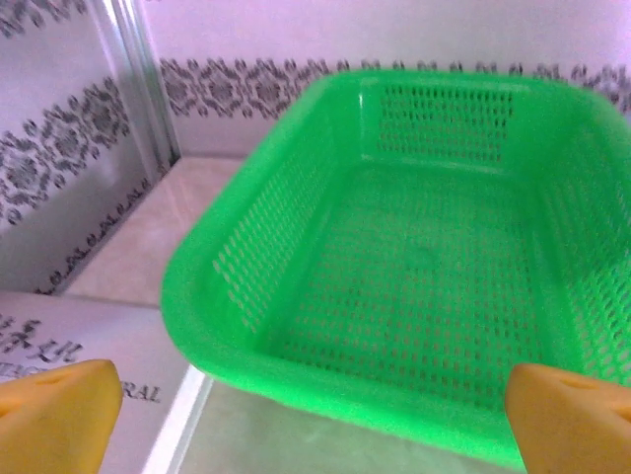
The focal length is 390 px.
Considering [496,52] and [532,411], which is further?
[496,52]

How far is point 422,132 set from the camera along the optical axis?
425 millimetres

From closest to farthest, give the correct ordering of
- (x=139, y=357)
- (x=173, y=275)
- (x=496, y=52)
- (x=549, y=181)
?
(x=173, y=275) < (x=139, y=357) < (x=549, y=181) < (x=496, y=52)

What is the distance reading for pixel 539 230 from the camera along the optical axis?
34.1 centimetres

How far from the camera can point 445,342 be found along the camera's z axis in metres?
0.265

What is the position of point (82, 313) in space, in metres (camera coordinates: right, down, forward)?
(-0.149, 0.048, 0.252)

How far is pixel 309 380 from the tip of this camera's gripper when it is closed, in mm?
61

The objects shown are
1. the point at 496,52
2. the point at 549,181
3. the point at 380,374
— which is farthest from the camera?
the point at 496,52

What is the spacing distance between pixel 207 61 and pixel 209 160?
0.114m

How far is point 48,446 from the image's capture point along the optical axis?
0.072 meters

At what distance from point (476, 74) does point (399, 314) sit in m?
0.267

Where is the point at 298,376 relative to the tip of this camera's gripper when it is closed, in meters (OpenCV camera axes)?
(-0.005, 0.019, 0.059)

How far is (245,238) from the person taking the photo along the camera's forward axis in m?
0.248

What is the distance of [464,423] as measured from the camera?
0.441 ft

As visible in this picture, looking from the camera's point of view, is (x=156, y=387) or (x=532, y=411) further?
(x=156, y=387)

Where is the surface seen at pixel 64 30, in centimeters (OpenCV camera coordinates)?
(-23.7, -20.4, 37.2)

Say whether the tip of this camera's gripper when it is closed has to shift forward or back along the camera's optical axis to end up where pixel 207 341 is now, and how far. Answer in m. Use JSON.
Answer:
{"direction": "forward", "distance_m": 0.072}

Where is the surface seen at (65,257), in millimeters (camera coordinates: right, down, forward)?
(-254, 18, 401)

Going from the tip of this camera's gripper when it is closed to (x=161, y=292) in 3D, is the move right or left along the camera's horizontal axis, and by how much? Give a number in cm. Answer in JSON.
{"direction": "left", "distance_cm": 7.2}

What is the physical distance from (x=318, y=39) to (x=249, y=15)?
0.256 ft

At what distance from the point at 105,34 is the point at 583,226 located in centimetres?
49.3

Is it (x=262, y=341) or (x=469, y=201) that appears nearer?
(x=262, y=341)

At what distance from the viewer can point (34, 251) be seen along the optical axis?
0.362 m

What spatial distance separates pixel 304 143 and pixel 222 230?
0.458 ft

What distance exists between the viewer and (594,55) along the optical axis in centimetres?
37.4

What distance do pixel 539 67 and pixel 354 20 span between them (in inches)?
7.65

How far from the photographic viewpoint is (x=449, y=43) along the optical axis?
39.2 cm
